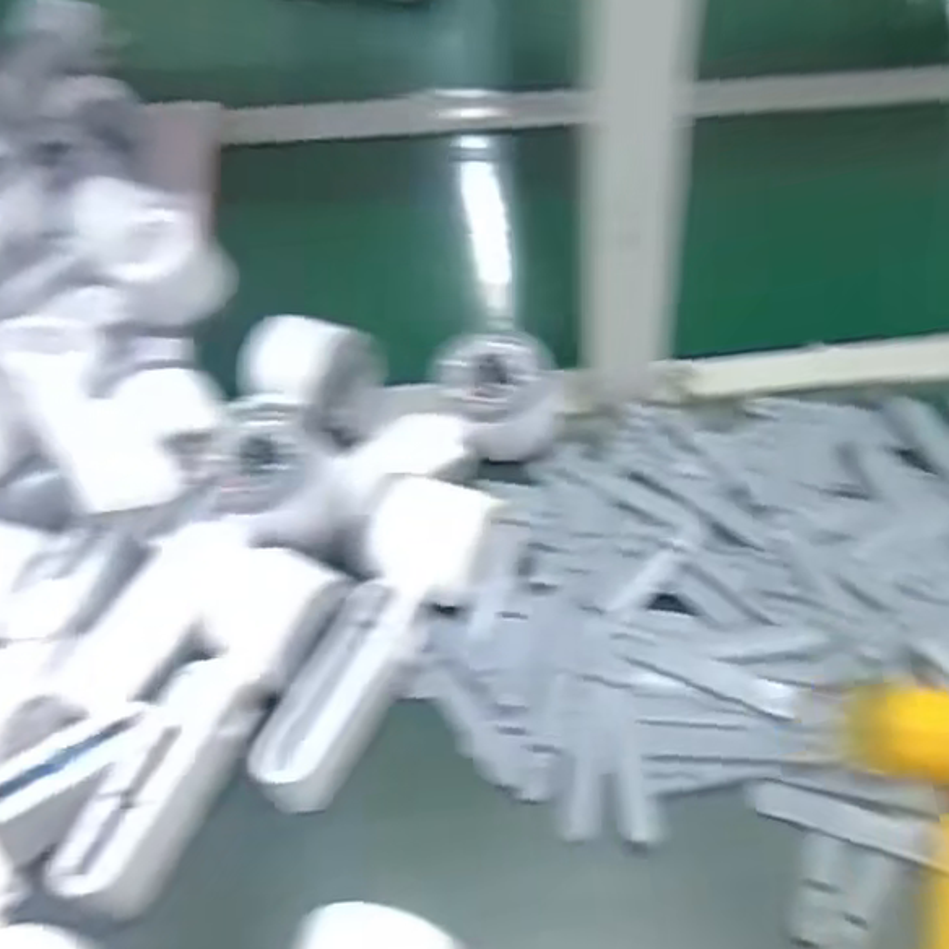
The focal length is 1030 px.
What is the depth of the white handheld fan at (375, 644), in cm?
47.9
